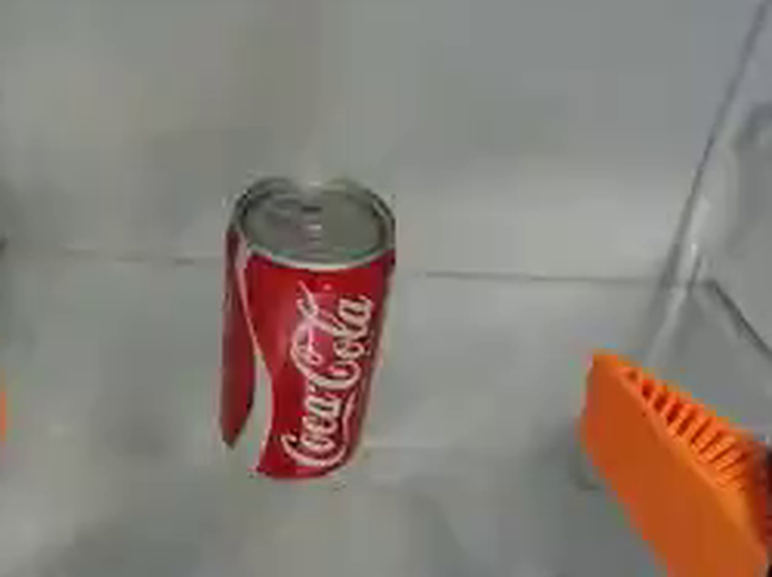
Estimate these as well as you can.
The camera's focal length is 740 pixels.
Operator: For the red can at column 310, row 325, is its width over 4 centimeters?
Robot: Yes
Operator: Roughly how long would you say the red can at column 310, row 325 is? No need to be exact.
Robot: 11 centimeters
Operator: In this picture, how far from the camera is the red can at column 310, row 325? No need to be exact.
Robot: 26 centimeters
